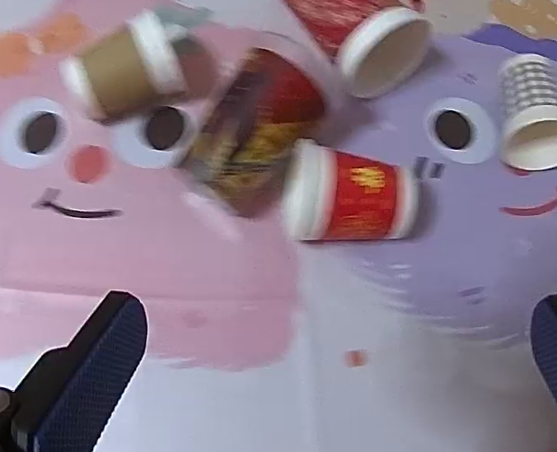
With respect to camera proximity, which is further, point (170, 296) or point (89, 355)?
point (170, 296)

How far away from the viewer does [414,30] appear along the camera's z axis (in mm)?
394

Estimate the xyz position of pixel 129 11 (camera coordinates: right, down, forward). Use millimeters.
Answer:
(-156, -210, 462)

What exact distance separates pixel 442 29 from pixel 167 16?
0.286m

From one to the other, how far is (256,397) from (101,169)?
0.714 feet

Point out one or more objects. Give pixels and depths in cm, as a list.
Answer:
- small red cup (353, 194): 33.9 cm
- small cartoon-print table (270, 417): 34.6 cm
- brown cup (124, 72): 36.7 cm
- tall red cup (344, 9): 37.9 cm
- checked white cup (535, 114): 38.9 cm
- dark red cup (255, 129): 34.0 cm

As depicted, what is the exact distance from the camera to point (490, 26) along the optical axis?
1.611ft

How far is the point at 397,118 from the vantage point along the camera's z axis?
438mm

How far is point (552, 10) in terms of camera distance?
51.2 cm

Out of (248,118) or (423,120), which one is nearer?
(248,118)

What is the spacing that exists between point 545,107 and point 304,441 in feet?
1.106

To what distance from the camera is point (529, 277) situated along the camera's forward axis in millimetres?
392

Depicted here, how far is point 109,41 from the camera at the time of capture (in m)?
0.362

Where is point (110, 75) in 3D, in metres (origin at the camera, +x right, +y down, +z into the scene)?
(-0.133, -0.113, 0.367)

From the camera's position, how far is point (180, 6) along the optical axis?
1.534ft

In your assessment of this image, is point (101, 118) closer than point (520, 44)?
Yes

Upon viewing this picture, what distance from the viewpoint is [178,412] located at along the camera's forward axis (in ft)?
1.123

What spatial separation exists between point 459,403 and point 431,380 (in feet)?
0.098
